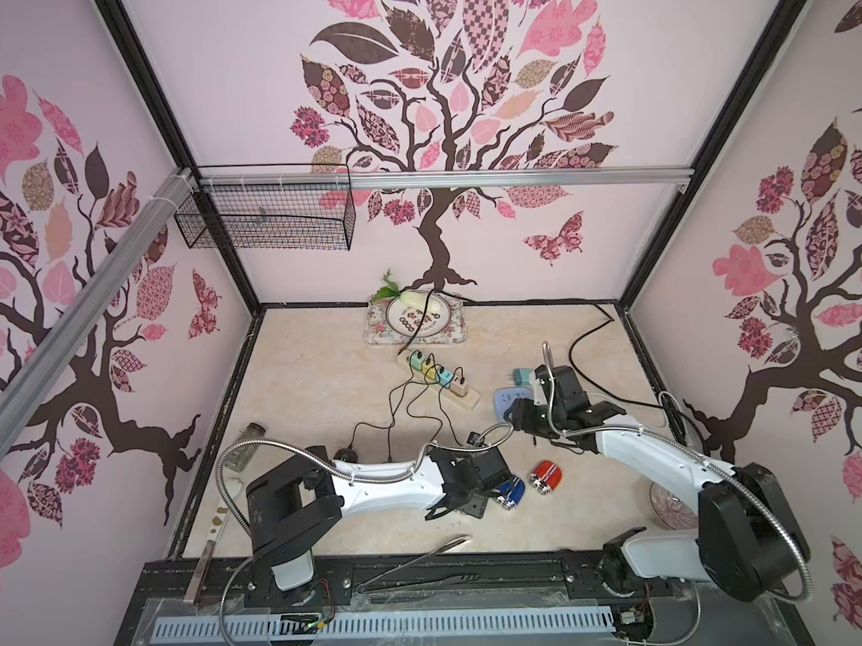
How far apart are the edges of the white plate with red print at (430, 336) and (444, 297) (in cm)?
13.8
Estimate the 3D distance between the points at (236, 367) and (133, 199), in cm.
52.0
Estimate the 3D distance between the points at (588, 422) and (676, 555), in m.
0.205
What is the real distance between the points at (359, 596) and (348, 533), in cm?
12.0
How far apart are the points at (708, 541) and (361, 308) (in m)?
0.990
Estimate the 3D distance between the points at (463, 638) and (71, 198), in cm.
99.4
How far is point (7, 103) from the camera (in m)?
0.530
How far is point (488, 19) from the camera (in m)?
0.721
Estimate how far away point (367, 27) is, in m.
0.727
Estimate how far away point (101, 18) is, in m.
0.680
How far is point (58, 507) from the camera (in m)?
0.600
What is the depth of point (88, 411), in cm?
65.6
